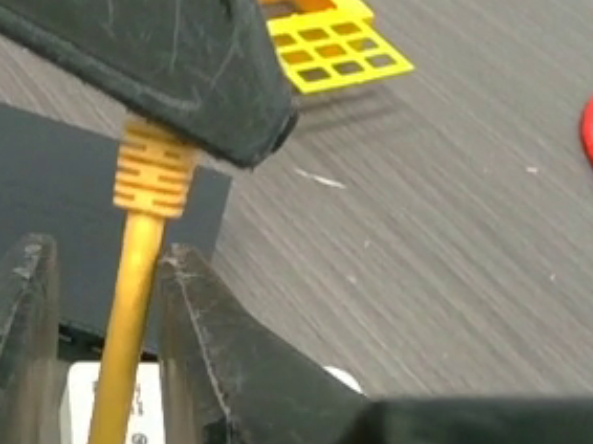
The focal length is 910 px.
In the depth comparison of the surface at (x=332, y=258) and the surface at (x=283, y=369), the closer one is the surface at (x=283, y=369).
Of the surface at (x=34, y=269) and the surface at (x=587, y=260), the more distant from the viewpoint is the surface at (x=587, y=260).
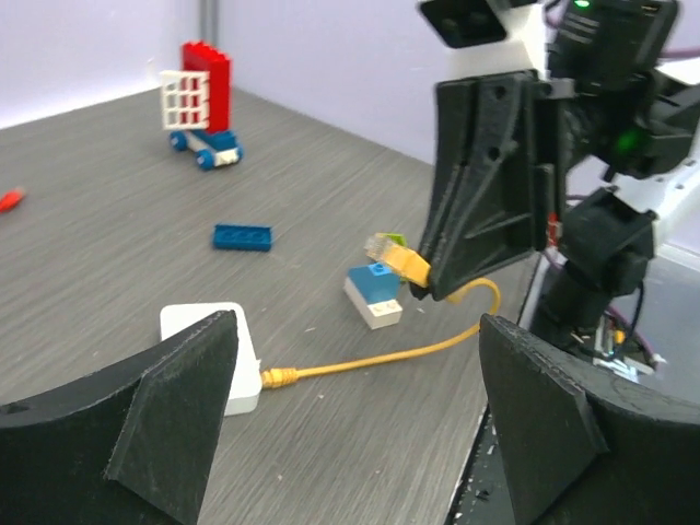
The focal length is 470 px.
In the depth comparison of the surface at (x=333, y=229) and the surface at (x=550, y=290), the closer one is the surface at (x=550, y=290).
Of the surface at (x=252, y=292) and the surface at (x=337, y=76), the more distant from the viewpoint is the surface at (x=337, y=76).
